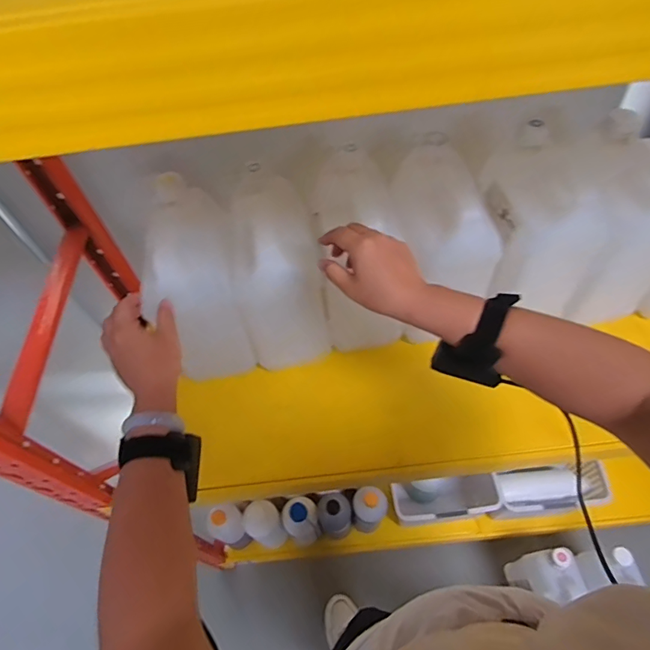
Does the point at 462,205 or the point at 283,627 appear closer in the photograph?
the point at 462,205

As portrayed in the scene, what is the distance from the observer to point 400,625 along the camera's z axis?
1.486 feet

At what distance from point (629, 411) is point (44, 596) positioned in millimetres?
1505

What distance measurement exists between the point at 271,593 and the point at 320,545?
41.0 centimetres

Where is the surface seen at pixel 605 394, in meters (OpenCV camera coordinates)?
(0.227, 0.057, 0.354)

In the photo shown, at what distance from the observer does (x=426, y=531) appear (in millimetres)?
1239

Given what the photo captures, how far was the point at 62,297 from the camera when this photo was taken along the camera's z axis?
0.629m

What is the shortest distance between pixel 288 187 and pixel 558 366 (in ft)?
1.448

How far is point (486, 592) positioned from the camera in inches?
17.73

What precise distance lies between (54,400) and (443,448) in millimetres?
1238

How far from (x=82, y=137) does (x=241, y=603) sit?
153.8 cm

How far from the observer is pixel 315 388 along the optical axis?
72.7cm

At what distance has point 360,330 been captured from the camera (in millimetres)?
714

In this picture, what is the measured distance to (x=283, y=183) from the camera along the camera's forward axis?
64.2 centimetres

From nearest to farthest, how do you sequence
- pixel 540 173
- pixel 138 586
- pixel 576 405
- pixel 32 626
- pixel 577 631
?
pixel 577 631
pixel 138 586
pixel 576 405
pixel 540 173
pixel 32 626

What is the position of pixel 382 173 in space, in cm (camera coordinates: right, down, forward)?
(8.8, -22.9, 66.1)

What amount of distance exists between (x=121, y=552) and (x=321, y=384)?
422 millimetres

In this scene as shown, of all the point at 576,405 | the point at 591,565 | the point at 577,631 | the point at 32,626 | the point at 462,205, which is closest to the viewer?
the point at 577,631

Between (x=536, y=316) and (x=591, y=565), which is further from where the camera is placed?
(x=591, y=565)

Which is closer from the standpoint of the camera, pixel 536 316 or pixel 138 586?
pixel 138 586

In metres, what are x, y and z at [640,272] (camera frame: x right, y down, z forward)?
(0.481, -0.080, 0.667)

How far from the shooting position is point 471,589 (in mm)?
462

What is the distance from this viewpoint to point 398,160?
66.3cm
